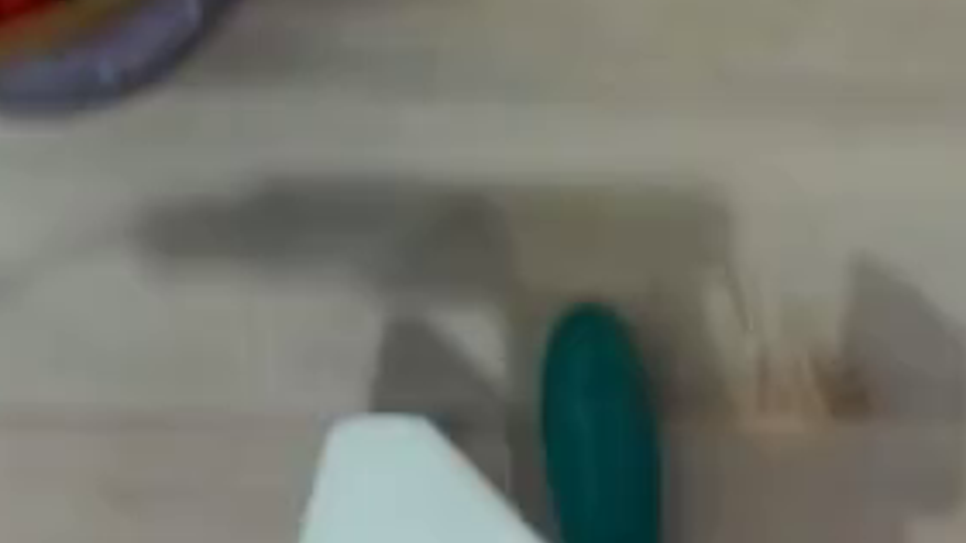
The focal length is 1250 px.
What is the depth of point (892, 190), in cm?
41.8
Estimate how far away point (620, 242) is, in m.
0.40
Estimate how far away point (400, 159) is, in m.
0.39
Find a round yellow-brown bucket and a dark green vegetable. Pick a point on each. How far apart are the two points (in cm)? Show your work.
Round yellow-brown bucket: at (101, 42), depth: about 31.5 cm
Dark green vegetable: at (596, 407), depth: about 36.4 cm
Offset across the image: about 15.5 cm
Depth offset = 36.4 - 31.5 = 4.9 cm
Distance = sqrt(offset across the image^2 + depth offset^2) = sqrt(15.5^2 + 4.9^2) = 16.3 cm
